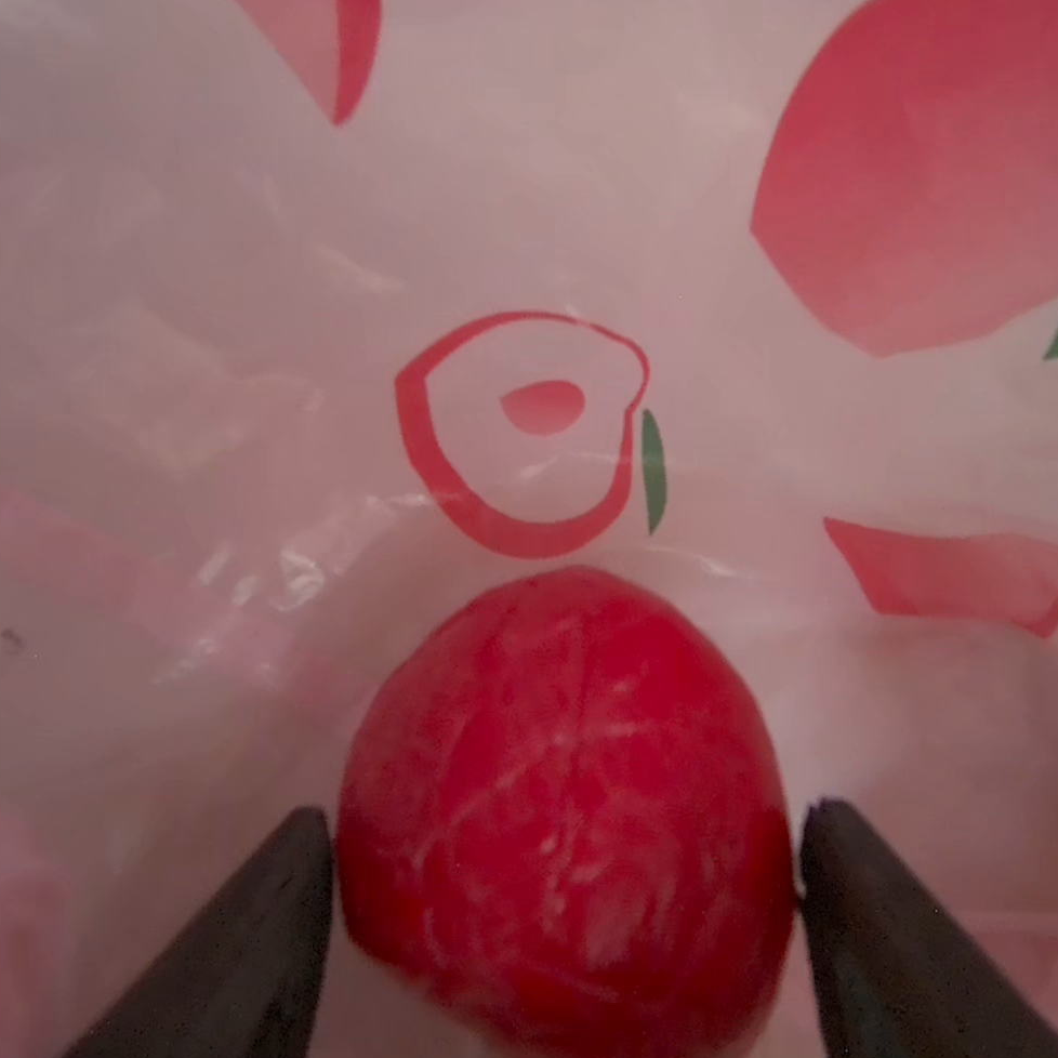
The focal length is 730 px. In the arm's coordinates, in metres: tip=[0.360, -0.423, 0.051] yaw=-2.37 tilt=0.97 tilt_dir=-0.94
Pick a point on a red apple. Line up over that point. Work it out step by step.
Red apple: pixel (560, 780)
Going straight down, the gripper lands at: (561, 844)
Offset right in the picture ≈ -0.004 m
Offset up in the picture ≈ 0.006 m
Picture right, in the arm's axes = (cos(yaw), sin(yaw)) = (cos(-2.37), sin(-2.37)) = (-0.717, -0.697)
Picture up, in the arm's axes = (-sin(yaw), cos(yaw)) = (0.697, -0.717)
Move = offset right × picture right + offset up × picture up = -0.004 × (-0.717, -0.697) + 0.006 × (0.697, -0.717) = (0.007, -0.002) m
Goal = tip + move = (0.360, -0.423) + (0.007, -0.002) = (0.367, -0.425) m
Length of the move = √(0.007² + (-0.002)²) = 0.007 m
Lined up before the move (within 0.02 m)? 0.007 < 0.02, so yes
